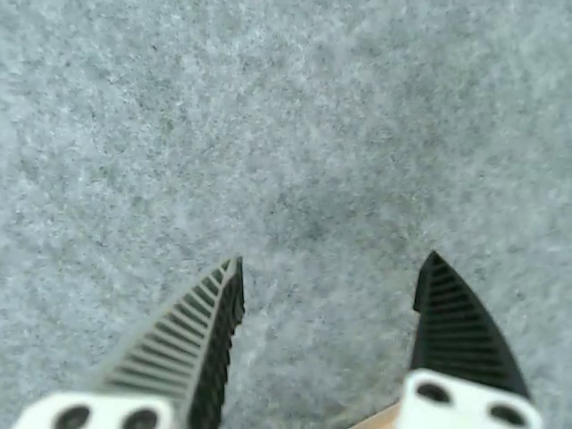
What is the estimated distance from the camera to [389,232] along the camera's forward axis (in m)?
0.20

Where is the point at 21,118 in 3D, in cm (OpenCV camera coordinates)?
(-9.9, -3.7, 15.2)

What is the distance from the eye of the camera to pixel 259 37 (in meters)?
0.16

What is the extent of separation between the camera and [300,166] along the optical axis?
178 mm

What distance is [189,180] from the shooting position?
0.560 feet

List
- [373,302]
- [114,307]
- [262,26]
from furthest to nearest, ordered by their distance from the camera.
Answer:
[373,302], [114,307], [262,26]

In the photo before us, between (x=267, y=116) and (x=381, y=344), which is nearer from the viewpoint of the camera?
(x=267, y=116)

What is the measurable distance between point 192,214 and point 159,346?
94mm

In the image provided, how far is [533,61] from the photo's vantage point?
0.18 m

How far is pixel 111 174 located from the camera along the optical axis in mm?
164

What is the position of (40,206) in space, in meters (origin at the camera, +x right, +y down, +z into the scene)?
(-0.098, -0.004, 0.163)

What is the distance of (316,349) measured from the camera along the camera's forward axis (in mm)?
207

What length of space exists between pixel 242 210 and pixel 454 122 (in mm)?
105

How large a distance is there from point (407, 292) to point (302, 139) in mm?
97

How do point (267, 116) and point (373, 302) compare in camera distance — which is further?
point (373, 302)

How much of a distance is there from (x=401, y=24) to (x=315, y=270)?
115 mm

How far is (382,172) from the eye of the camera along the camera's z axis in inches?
7.37

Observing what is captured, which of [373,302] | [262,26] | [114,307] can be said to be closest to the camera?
[262,26]

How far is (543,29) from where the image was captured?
18.2 cm

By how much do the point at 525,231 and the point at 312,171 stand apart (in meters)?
0.12

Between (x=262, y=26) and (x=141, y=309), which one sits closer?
(x=262, y=26)

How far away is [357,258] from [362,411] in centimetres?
9.2

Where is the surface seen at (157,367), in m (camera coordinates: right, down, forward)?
(-0.026, 0.031, 0.082)
